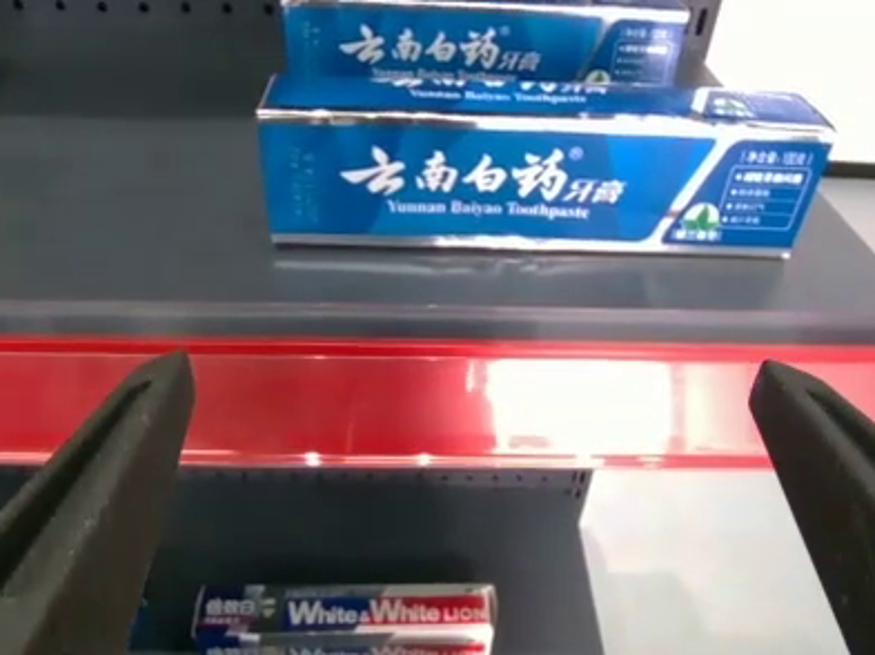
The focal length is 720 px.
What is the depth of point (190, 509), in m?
0.657
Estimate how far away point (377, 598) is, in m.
0.569
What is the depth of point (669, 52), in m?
0.333
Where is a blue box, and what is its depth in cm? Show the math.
Position in the image: (531, 165)
Opposite edges: (264, 159), (821, 174)
Size in pixels = √((821 − 264)² + (174 − 159)²) = 557 px
Physical size ≈ 18.1 cm
Depth = focal length × physical size ÷ size in pixels = 720 × 18.1 ÷ 557 = 23.4 cm
